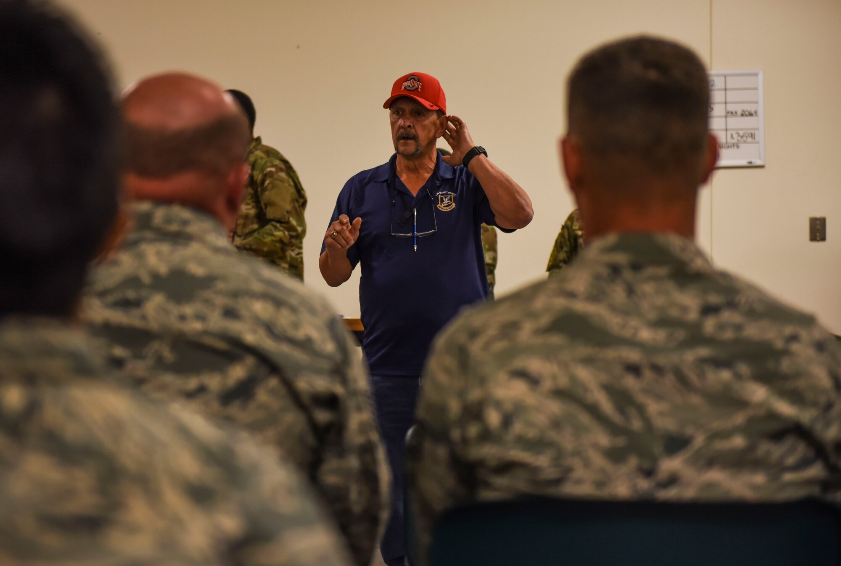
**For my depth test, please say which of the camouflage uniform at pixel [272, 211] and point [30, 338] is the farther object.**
the camouflage uniform at pixel [272, 211]

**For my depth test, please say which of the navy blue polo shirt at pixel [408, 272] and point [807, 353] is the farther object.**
the navy blue polo shirt at pixel [408, 272]

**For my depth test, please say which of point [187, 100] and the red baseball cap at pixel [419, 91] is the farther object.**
the red baseball cap at pixel [419, 91]

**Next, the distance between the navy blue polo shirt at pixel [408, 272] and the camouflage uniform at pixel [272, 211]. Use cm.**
60.3cm

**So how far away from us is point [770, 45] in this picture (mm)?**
5428mm

